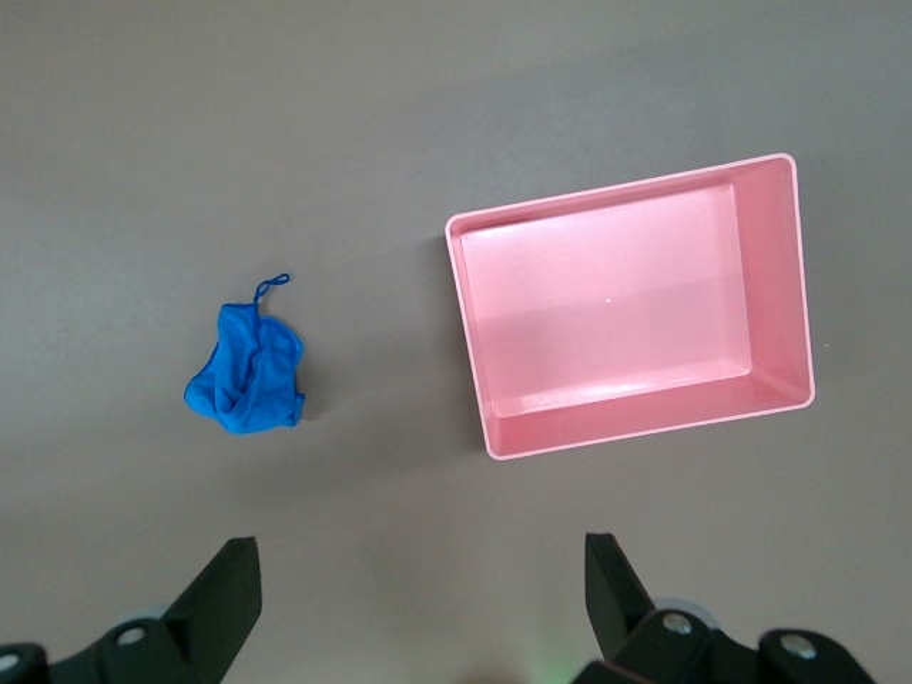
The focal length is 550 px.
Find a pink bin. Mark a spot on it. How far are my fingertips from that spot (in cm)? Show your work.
Where the fingertips would meet: at (423, 545), depth ≈ 16.4 cm
Pink bin: at (631, 309), depth ≈ 61.5 cm
Forward = object depth - fingertip depth = 61.5 - 16.4 = 45.1 cm
Right of the fingertips ≈ 20.3 cm
Down from the fingertips ≈ -9.8 cm
Total distance = √(forward² + right² + down²) = √(45.1² + 20.3² + (-9.8)²) = 50.4 cm
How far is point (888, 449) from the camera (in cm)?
63.8
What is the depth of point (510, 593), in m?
0.682
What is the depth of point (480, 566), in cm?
67.6
